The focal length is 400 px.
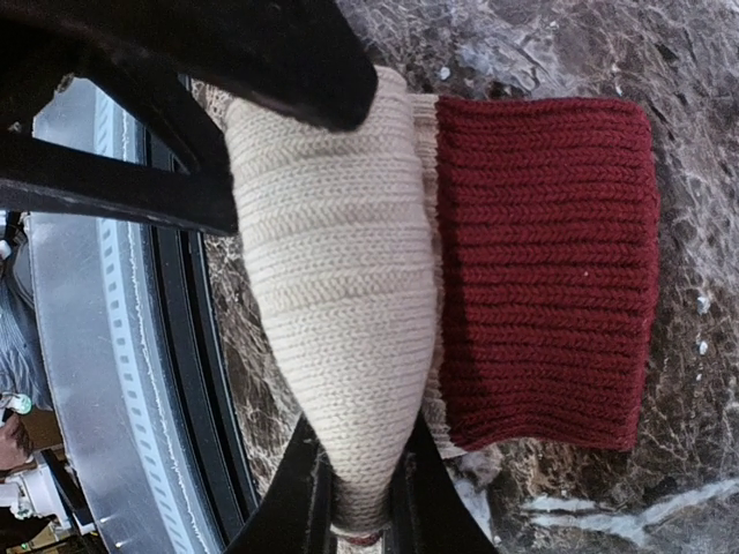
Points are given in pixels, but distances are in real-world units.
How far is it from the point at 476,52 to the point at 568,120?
1.13 inches

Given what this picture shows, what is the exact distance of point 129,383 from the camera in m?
0.206

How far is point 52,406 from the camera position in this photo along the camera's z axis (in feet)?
2.287

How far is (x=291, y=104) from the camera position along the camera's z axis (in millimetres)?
45

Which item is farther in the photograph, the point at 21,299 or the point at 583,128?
the point at 21,299

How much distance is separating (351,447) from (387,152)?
0.049 m

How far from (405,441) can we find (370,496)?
1.2 cm

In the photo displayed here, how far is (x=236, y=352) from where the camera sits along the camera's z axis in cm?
13.9

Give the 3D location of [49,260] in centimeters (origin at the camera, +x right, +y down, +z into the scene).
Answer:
(-34.0, -1.9, 34.4)

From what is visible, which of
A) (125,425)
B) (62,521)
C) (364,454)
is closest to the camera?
(364,454)

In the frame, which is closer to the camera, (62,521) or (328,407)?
(328,407)

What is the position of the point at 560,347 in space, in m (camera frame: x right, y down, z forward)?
(0.038, 0.013, 0.067)

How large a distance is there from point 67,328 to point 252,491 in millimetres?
363

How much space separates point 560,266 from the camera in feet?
0.219

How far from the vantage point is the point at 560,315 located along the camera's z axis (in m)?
0.067

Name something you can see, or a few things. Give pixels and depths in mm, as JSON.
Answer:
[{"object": "red cuff", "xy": [543, 266], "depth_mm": 68}, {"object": "roll", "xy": [335, 266], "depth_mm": 61}]

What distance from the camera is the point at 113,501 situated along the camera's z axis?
30.2 cm

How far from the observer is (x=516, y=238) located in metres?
0.071
